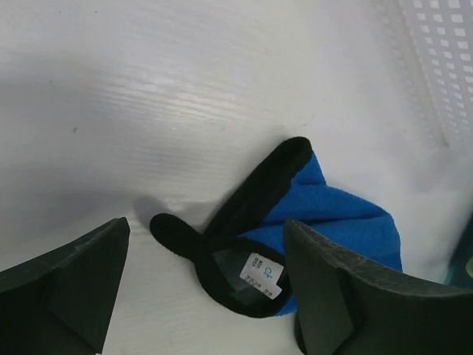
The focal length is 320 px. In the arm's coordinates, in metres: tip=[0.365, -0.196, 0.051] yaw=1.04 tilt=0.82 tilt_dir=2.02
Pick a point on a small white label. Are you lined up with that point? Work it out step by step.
Small white label: pixel (260, 272)
Going straight down, the gripper lands at: (172, 204)
Gap right in the image ≈ 0.041 m
Gap up in the image ≈ -0.041 m
Image right, in the arm's axes = (cos(yaw), sin(yaw)) = (cos(1.04), sin(1.04)) = (0.506, 0.862)
Image up, in the arm's axes = (-sin(yaw), cos(yaw)) = (-0.862, 0.506)
Move = gap right * image right + gap up * image up = 0.041 * (0.506, 0.862) + (-0.041) * (-0.862, 0.506) = (0.056, 0.015) m
New position = tip + move = (0.365, -0.196) + (0.056, 0.015) = (0.421, -0.181) m
Distance to move = sqrt(0.056^2 + 0.015^2) = 0.058 m
Lined up (within 0.02 m)? 0.058 >= 0.02, so no
